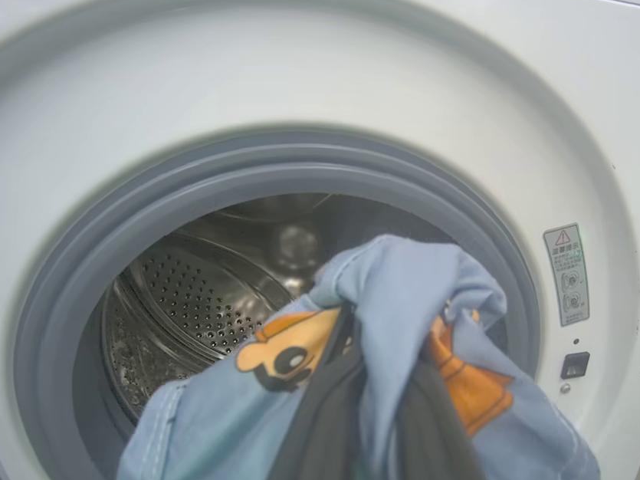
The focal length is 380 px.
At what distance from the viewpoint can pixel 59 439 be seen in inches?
9.02

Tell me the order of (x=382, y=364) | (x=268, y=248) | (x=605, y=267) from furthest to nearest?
(x=268, y=248) → (x=605, y=267) → (x=382, y=364)

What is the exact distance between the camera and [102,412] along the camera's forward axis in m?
0.27

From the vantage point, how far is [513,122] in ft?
0.64

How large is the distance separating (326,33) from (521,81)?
0.10m

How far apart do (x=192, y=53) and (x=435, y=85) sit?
11.4 centimetres

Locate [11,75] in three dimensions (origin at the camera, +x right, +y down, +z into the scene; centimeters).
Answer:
(-12.1, -6.5, 16.3)

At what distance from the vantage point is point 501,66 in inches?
6.95

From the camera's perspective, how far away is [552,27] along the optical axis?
6.57 inches

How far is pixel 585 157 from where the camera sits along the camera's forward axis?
198 mm

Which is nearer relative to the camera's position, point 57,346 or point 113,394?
point 57,346

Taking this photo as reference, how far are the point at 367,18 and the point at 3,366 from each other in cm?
24.7

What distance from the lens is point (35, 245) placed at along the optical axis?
19.6 centimetres

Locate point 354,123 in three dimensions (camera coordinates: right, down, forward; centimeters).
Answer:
(1.7, -5.8, 18.9)

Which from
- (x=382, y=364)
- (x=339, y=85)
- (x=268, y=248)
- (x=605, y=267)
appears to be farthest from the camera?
(x=268, y=248)

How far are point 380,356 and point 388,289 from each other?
1.6cm

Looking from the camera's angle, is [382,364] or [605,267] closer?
[382,364]

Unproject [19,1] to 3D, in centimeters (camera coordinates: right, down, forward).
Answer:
(-11.1, -8.8, 15.1)

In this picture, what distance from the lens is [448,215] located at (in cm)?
20.8

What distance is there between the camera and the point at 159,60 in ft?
0.57

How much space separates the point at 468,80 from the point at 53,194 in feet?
0.67

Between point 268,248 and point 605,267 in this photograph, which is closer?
point 605,267

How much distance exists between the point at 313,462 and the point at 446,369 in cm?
3.5
